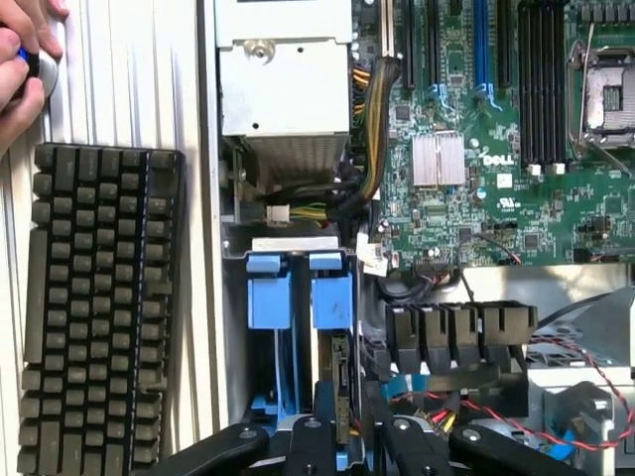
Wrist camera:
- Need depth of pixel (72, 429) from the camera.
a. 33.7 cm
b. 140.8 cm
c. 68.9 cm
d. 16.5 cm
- a
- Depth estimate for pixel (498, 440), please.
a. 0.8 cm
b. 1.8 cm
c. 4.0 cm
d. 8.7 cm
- d
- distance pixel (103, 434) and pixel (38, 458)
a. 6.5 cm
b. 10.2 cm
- a
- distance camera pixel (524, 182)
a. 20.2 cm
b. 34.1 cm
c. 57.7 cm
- b
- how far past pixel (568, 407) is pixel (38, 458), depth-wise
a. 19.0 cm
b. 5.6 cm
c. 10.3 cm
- c
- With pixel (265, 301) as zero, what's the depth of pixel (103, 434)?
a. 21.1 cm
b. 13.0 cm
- b
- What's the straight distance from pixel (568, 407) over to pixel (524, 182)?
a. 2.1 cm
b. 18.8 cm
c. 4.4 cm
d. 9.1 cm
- b
